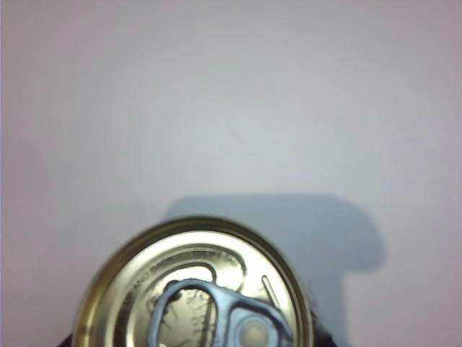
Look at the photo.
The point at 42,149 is zero centimetres above the work surface.
